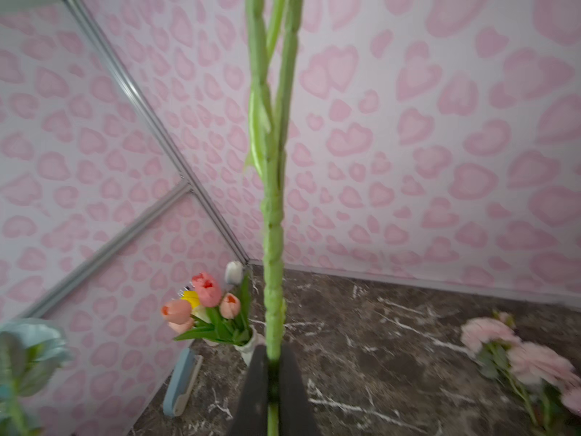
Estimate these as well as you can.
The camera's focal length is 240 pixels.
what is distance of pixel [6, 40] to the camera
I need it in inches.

20.7 in.

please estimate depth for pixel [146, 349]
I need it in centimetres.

75.8 cm.

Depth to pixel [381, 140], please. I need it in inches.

19.5 in.

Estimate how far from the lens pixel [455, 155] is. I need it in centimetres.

45.1 cm.

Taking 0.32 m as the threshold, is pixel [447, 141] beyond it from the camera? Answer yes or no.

Yes.

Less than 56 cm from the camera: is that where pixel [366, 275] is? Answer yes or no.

No.

